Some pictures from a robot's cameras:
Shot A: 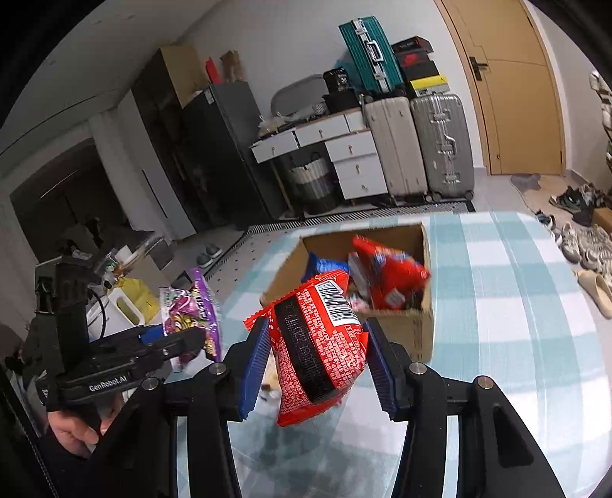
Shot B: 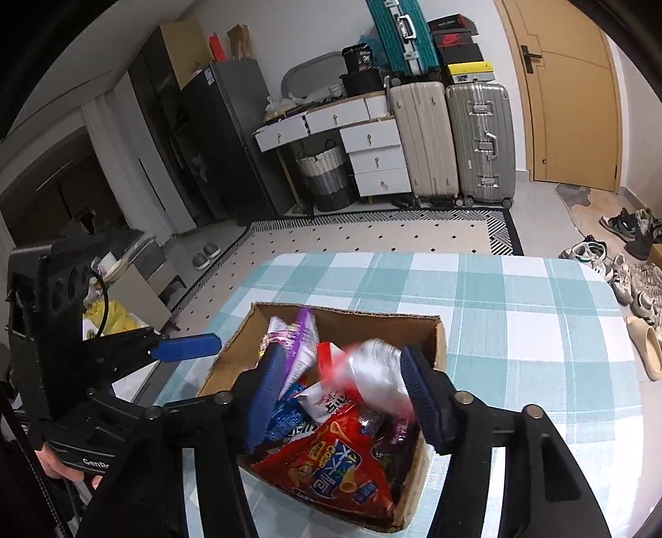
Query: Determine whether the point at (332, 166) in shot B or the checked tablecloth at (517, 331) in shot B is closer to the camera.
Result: checked tablecloth at (517, 331) in shot B
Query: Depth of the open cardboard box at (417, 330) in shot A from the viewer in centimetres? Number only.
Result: 21.0
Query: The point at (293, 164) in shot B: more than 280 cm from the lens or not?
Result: No
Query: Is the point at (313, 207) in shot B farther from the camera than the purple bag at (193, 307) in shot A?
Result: Yes
